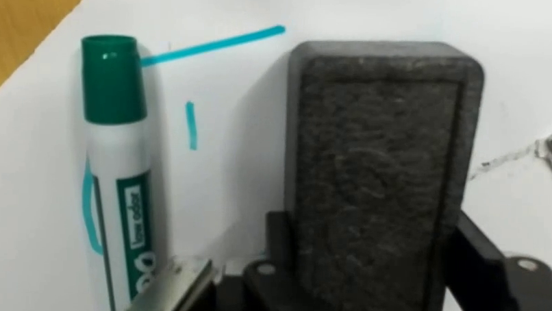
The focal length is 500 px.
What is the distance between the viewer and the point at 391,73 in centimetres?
13.4

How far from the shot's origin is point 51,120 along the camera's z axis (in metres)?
0.168

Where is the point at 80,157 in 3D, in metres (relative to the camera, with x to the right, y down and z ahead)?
(-0.066, 0.001, 0.172)

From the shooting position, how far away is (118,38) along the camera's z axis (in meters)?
0.144

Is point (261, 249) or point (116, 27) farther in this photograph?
point (261, 249)

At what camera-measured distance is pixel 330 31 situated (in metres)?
0.161

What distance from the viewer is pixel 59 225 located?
0.179 metres

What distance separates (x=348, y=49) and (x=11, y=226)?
13.2cm

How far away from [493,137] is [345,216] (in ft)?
0.219

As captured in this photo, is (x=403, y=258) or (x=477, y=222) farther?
(x=477, y=222)

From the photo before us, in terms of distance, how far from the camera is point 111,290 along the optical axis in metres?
0.166

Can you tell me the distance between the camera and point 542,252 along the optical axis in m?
0.189

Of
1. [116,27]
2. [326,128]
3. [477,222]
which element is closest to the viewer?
[326,128]

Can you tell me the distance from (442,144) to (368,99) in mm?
25

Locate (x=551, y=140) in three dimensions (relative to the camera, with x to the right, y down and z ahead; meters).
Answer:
(0.095, -0.005, 0.173)

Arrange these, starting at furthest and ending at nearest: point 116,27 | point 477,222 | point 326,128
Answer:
point 477,222 > point 116,27 > point 326,128

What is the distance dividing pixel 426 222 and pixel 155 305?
8.2 cm

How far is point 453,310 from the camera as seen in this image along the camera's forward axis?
0.641ft

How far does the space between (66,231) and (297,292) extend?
0.360 feet

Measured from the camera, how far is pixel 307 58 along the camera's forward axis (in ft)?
0.442

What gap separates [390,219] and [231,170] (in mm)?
59

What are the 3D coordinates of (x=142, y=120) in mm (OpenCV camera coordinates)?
(-40, -10, 151)
